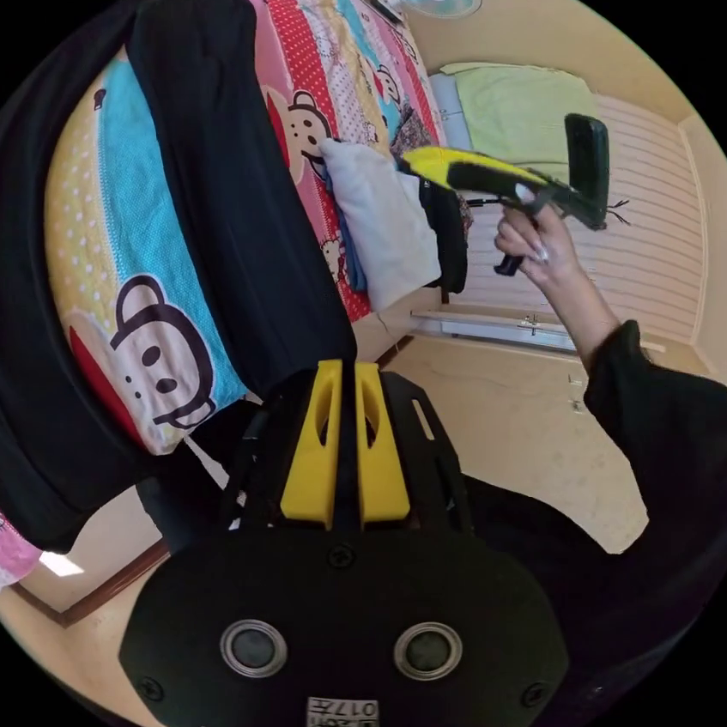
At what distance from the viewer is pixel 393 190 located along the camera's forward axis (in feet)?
1.237

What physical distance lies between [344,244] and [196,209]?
24.9 centimetres

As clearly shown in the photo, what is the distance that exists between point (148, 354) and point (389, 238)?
389mm

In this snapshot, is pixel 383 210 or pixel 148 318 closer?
pixel 148 318

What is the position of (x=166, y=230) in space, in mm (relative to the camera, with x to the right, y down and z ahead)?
(-210, -145, 181)

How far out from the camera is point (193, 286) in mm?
220

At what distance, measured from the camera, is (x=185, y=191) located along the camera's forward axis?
18.4cm

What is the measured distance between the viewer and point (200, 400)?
241 millimetres

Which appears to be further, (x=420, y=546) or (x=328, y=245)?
(x=328, y=245)

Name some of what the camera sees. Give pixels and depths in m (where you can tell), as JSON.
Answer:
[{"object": "black long pants", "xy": [220, 179]}, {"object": "folded white cloth", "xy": [383, 222], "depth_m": 0.366}, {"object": "black garment", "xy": [451, 239]}]

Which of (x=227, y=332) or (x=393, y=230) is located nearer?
(x=227, y=332)

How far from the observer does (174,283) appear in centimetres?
20.2

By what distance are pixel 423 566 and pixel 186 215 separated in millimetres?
336

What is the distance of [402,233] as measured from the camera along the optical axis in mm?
407

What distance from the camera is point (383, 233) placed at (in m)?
0.371

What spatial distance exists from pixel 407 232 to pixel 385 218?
0.068 meters

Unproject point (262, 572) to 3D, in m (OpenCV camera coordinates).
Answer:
(-0.023, 0.048, 0.039)

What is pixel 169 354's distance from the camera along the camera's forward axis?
0.205 metres
